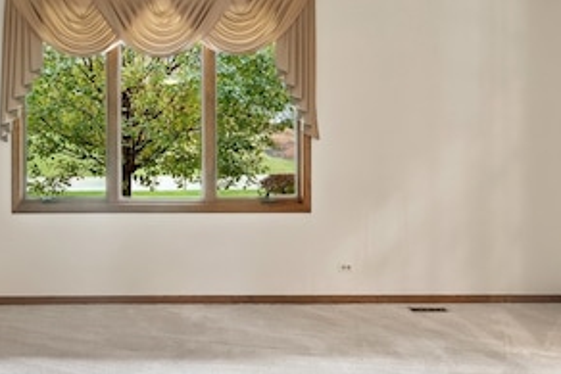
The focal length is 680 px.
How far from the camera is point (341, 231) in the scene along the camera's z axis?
5.74 m

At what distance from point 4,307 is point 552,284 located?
14.7ft

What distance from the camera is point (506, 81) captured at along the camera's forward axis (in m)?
5.83

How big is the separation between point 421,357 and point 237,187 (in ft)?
6.76

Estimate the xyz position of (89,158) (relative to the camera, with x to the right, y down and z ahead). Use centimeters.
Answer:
(-161, -24, 558)

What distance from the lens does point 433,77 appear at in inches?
226

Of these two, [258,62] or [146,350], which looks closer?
[146,350]

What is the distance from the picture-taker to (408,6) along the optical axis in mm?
5667

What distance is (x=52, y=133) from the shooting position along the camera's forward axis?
217 inches

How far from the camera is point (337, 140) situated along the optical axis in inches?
224

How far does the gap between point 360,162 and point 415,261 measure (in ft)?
3.07

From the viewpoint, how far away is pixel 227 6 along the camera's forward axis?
17.7 feet

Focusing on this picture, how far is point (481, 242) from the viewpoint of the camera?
590 centimetres

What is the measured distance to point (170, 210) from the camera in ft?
18.3

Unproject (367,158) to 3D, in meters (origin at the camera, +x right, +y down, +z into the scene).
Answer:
(0.70, -0.25, 5.73)

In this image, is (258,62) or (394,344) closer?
(394,344)

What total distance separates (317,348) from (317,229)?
1298 millimetres

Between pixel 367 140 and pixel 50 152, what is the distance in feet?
8.66

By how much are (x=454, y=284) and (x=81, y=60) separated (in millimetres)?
3611

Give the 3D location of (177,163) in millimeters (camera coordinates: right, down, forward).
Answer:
(-875, -198, 5689)

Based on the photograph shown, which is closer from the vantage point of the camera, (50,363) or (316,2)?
(50,363)
